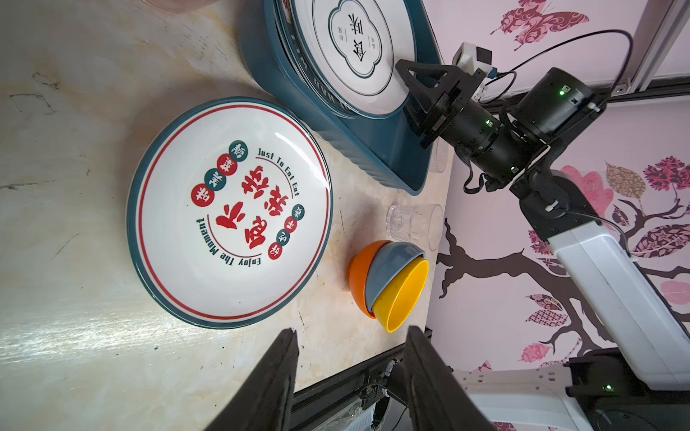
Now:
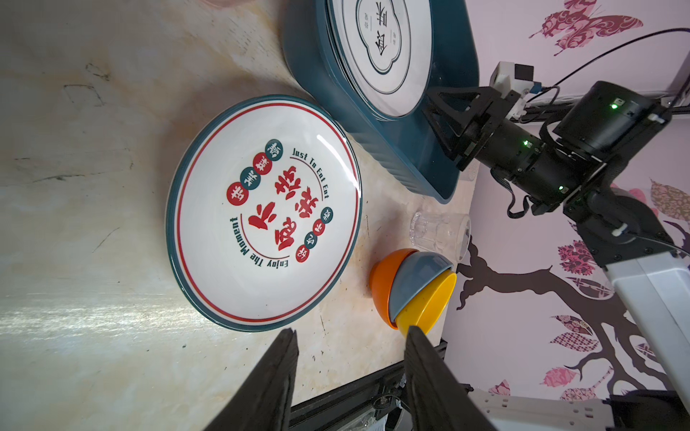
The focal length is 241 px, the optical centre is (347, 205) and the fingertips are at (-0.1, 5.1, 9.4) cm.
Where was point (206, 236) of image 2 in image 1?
[172, 237]
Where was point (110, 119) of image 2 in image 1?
[62, 126]
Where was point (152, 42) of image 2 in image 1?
[103, 50]
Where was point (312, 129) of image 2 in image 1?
[277, 129]
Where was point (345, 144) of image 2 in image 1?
[312, 143]
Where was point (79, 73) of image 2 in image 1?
[26, 82]
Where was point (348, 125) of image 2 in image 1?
[312, 124]
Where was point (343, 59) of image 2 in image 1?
[312, 63]
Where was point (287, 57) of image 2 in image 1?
[246, 60]
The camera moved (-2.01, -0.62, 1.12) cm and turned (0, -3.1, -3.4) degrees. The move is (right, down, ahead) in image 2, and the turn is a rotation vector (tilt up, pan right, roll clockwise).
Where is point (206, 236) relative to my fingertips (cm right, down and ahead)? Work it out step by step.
Same point in image 1: (172, 237)
Lens distortion: small
Corrected for the turn = (172, 237) rotated by (0, 3.1, 3.4) degrees = (190, 226)
Disparity in x = 190 - 206 = -16 px
Pixels from centre = 190 - 347 = -157 px
Depth = (focal length × move right - pixels from centre × move ahead) / disparity = (241 × (-2.01) - (-157) × 1.12) / (-16) = (-484.41 - (-175.84)) / (-16) = -308.57 / (-16) = 19.3 cm
Right of the camera ≈ -11.4 cm
Down from the camera ≈ 2.3 cm
Offset = (right, down, depth) - fingertips = (-11.4, 2.3, 19.3) - (-0.1, 5.1, 9.4) = (-11.3, -2.8, 9.9) cm
Is that point where the fingertips would close? no
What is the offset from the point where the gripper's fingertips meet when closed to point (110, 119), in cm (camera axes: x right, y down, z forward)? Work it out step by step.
Same point in image 1: (62, 126)
Lens distortion: small
Corrected for the turn = (62, 126) rotated by (0, 3.1, 3.4) degrees = (96, 115)
Disparity in x = 96 - 110 = -14 px
Pixels from centre = 96 - 347 = -251 px
Depth = (focal length × move right - pixels from centre × move ahead) / disparity = (241 × (-2.01) - (-251) × 1.12) / (-14) = (-484.41 - (-281.12)) / (-14) = -203.29 / (-14) = 14.5 cm
Right of the camera ≈ -14.4 cm
Down from the camera ≈ -4.9 cm
Offset = (right, down, depth) - fingertips = (-14.4, -4.9, 14.5) - (-0.1, 5.1, 9.4) = (-14.3, -10.0, 5.1) cm
Is that point where the fingertips would close? no
